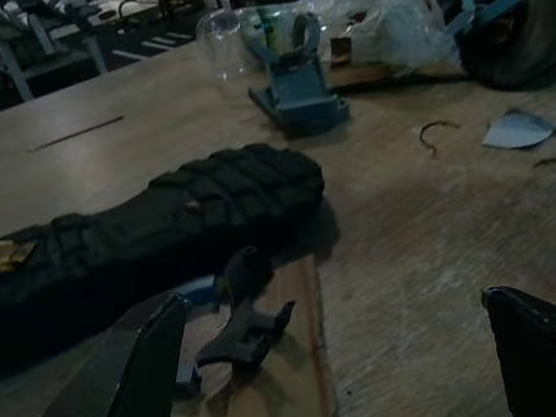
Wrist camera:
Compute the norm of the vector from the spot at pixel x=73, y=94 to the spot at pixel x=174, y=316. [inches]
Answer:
About 23.7 inches, straight-line.
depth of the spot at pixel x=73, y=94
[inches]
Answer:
Roughly 25.0 inches from the viewpoint.
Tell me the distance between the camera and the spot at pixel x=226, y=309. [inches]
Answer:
9.6 inches from the camera.
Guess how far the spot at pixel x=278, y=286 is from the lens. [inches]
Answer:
9.8 inches from the camera.
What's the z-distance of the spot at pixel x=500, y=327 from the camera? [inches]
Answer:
4.0 inches from the camera.
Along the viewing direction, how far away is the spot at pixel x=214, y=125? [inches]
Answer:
17.8 inches.
